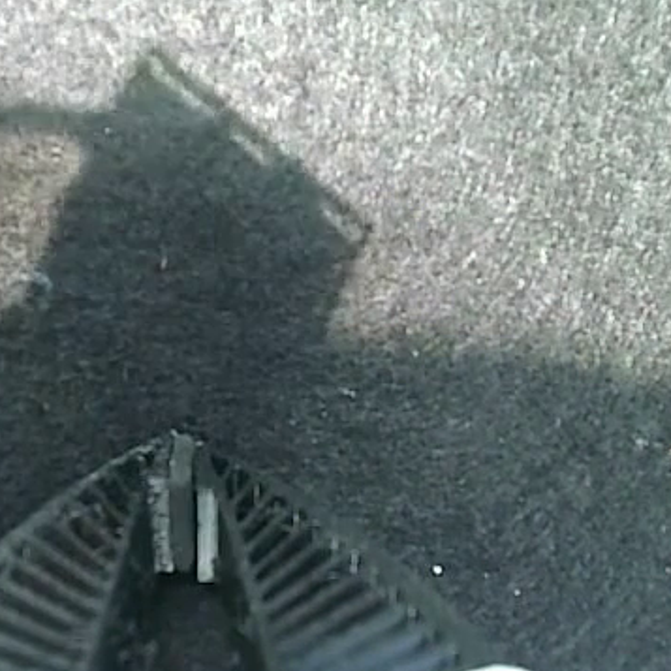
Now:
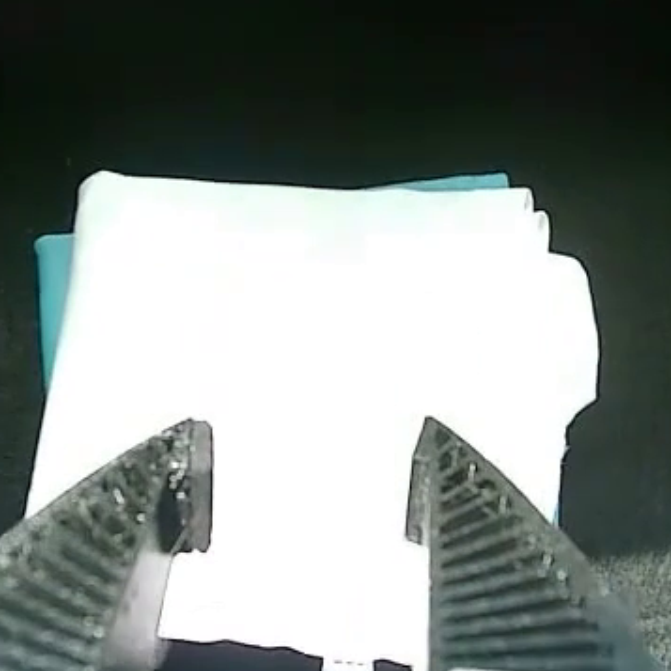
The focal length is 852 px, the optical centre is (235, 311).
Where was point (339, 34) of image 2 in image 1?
out of view
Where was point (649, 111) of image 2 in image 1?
out of view
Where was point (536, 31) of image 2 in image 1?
out of view
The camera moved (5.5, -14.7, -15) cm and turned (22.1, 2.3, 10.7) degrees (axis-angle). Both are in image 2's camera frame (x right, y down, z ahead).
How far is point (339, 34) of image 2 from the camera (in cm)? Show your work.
In image 1: out of view, so can't triangulate
Estimated depth ≈ 36.0 cm
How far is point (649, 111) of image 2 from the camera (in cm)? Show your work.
In image 1: out of view, so can't triangulate
Estimated depth ≈ 36.1 cm
